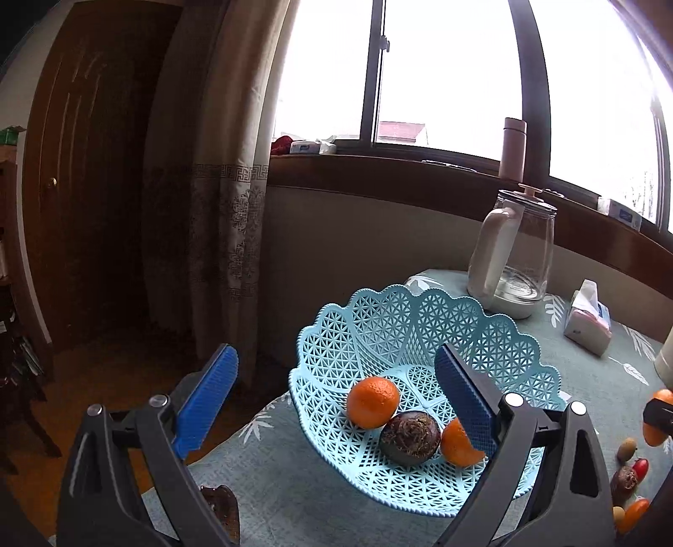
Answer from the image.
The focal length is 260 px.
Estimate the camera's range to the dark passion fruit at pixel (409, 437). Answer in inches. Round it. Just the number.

5

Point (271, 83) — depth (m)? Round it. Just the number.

0.66

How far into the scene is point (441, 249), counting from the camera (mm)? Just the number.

609

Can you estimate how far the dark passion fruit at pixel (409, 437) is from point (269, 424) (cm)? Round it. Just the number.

10

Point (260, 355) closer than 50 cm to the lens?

no

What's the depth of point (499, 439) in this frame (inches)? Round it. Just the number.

2

